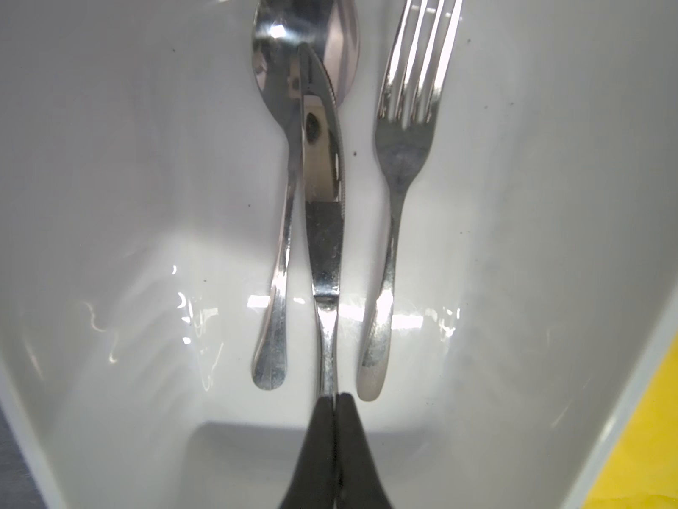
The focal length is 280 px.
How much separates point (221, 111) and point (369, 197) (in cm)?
6.6

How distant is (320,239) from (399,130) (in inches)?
2.04

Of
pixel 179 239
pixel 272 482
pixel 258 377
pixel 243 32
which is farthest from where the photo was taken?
pixel 258 377

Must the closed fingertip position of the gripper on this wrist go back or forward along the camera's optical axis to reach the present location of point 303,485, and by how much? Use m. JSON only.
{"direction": "back", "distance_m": 0.034}

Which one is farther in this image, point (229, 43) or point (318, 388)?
point (318, 388)

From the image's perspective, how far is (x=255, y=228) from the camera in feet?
0.403

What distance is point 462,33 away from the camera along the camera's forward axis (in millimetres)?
103

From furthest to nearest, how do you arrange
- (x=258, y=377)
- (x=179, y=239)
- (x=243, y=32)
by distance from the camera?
(x=258, y=377)
(x=179, y=239)
(x=243, y=32)

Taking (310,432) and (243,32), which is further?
(243,32)

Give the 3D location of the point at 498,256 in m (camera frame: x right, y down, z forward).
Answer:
(0.073, 0.001, 0.134)

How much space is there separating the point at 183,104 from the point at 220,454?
16.8 centimetres

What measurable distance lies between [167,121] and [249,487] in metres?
0.177

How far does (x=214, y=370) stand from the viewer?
149 millimetres

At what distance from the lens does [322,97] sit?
102mm

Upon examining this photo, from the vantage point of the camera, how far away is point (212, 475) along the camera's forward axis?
15.4cm

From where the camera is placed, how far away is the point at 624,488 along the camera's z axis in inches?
7.69

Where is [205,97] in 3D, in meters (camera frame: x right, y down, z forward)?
(-0.050, -0.055, 0.105)

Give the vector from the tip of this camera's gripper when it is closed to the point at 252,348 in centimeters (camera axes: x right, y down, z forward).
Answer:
(-4.0, -0.5, 5.0)

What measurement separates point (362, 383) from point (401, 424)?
38mm

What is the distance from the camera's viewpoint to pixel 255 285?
0.434 feet

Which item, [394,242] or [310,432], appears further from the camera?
[394,242]

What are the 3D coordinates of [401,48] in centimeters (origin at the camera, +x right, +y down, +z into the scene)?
(2.2, -7.0, 10.4)

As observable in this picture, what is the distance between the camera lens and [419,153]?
117 millimetres

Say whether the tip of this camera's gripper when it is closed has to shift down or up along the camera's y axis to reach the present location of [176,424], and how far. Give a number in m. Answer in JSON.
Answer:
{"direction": "down", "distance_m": 0.030}

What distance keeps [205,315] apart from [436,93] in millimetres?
135

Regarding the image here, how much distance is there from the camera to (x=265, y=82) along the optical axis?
104 mm

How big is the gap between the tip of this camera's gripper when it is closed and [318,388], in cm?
6.1
